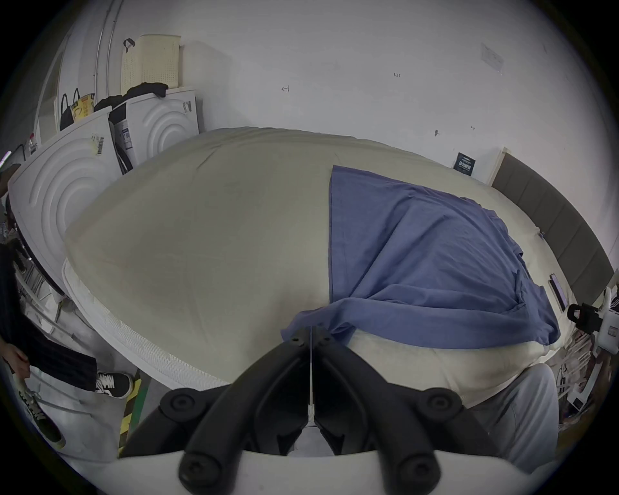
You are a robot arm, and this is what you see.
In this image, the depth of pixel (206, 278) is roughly 0.21 metres.
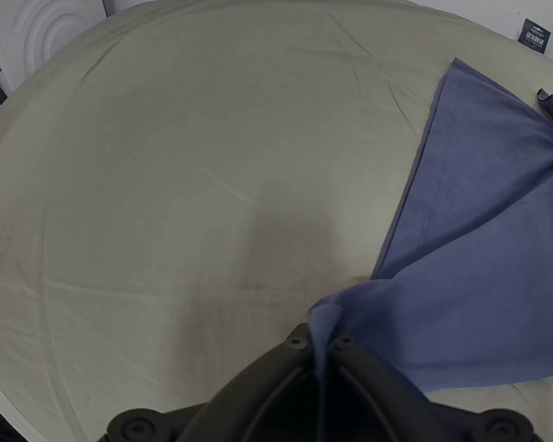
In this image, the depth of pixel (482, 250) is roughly 0.12 metres.
